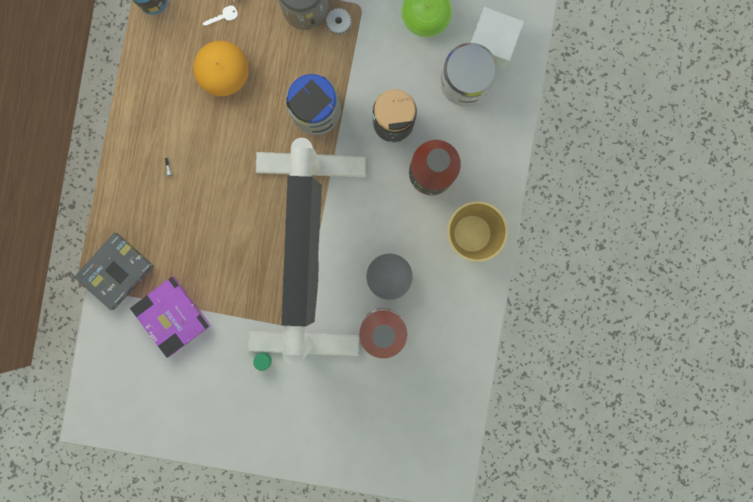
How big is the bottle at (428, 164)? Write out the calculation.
Physical size ≈ 6.4 cm
Endpoints: (413, 157), (455, 178)
Size in the image = √((455 − 413)² + (178 − 157)²) = 47 px
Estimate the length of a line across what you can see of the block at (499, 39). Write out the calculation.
Physical size ≈ 6.0 cm
Endpoints: (475, 30), (515, 45)
Size in the image = √((515 − 475)² + (45 − 30)²) = 43 px
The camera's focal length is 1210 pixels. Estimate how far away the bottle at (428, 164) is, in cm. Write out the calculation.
Depth = focal length × physical size ÷ size in the image = 1210 × 6.4 ÷ 47 = 164.8 cm
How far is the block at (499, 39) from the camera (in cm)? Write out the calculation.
Depth = focal length × physical size ÷ size in the image = 1210 × 6.0 ÷ 43 = 168.8 cm
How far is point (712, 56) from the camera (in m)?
2.680
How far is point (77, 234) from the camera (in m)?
2.672
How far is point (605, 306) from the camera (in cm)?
267.0
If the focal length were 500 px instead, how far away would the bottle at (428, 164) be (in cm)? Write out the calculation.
Depth = focal length × physical size ÷ size in the image = 500 × 6.4 ÷ 47 = 68.1 cm
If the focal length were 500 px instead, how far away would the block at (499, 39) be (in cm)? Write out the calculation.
Depth = focal length × physical size ÷ size in the image = 500 × 6.0 ÷ 43 = 69.8 cm
